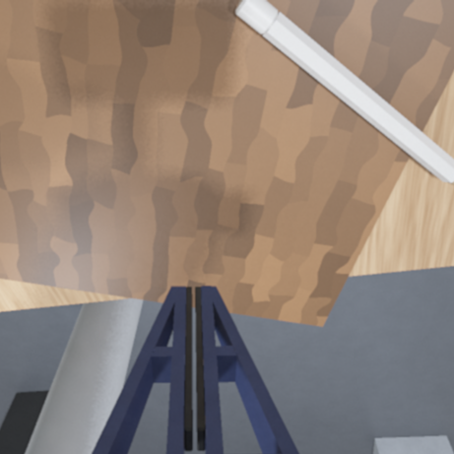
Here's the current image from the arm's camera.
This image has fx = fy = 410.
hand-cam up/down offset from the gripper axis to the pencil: up: 2.9 cm
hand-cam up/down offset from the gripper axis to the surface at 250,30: up: 5.0 cm
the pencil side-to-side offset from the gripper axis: right: 6.4 cm
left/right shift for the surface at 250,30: right: 2.4 cm
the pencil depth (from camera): 16.7 cm
